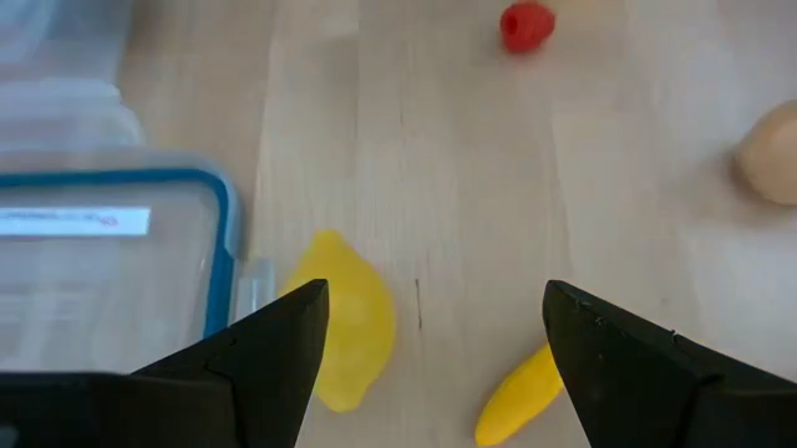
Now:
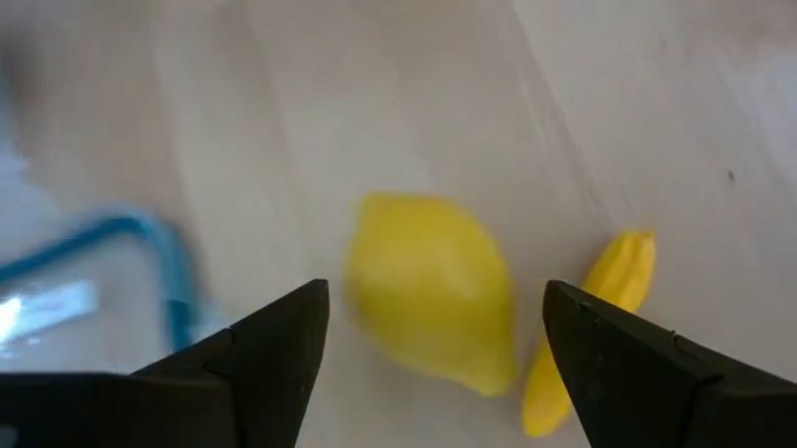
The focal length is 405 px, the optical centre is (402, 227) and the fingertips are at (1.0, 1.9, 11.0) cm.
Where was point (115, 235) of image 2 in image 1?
[187, 180]
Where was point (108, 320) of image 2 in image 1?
[155, 251]
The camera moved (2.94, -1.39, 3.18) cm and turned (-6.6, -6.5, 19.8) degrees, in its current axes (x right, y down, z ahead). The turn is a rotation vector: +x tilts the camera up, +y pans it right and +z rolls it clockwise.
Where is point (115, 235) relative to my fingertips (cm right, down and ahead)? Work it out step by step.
In image 1: (187, 180)
Lens distortion: small
Corrected for the turn = (187, 180) rotated by (6.6, 6.5, -19.8) degrees = (230, 202)
Shift in x = 230 - 115 = 115 px
Pixels from centre = 230 - 402 = -172 px
Depth = (focal length * move right - pixels from centre * move ahead) / shift = (405 * 2.94 - (-172) * 3.18) / 115 = (1190.7 - (-546.96)) / 115 = 1737.66 / 115 = 15.1 cm
Right of the camera ≈ -10.9 cm
Down from the camera ≈ 0.3 cm
From the fingertips = (right, down, depth) - fingertips = (-10.9, 0.3, 15.1) - (1.0, 1.9, 11.0) = (-11.9, -1.6, 4.1) cm
Between the fingers? no
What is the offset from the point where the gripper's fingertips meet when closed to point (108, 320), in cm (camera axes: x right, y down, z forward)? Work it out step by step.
In image 1: (155, 251)
Lens distortion: small
Corrected for the turn = (155, 251) rotated by (6.6, 6.5, -19.8) degrees = (229, 274)
Shift in x = 229 - 108 = 121 px
Pixels from centre = 229 - 402 = -173 px
Depth = (focal length * move right - pixels from centre * move ahead) / shift = (405 * 2.94 - (-173) * 3.18) / 121 = (1190.7 - (-550.14)) / 121 = 1740.84 / 121 = 14.4 cm
Right of the camera = (x - centre x) * depth / focal length = (108 - 402) * 14.4 / 405 = -10.5 cm
Down from the camera = (y - centre y) * depth / focal length = (320 - 227) * 14.4 / 405 = 3.3 cm
From the fingertips = (right, down, depth) - fingertips = (-10.5, 3.3, 14.4) - (1.0, 1.9, 11.0) = (-11.5, 1.4, 3.4) cm
Between the fingers? no
